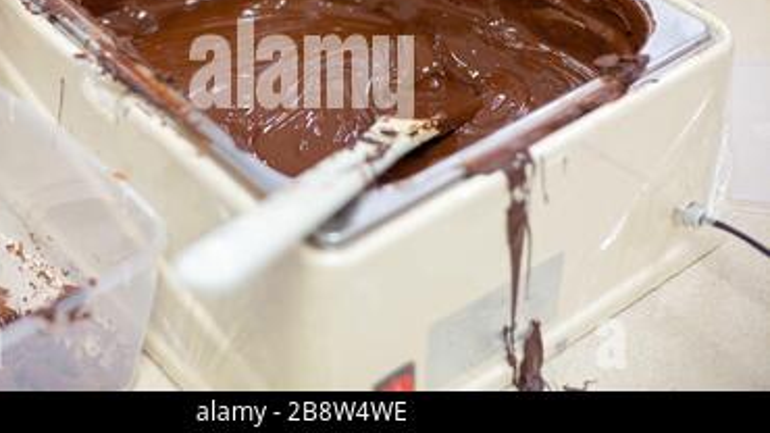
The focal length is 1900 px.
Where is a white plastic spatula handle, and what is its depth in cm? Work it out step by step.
Location: (296, 209)
Opposite edges: (186, 284), (431, 121)
Apparent size = √((431 - 186)² + (284 - 121)²) = 294 px
Real size ≈ 15.9 cm
Distance = focal length · real size / apparent size = 1900 · 15.9 / 294 = 102.8 cm
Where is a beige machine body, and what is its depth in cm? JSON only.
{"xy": [408, 255], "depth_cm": 106.1}
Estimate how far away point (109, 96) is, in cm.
115.5
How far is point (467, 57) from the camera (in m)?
1.32
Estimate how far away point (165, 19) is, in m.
1.38
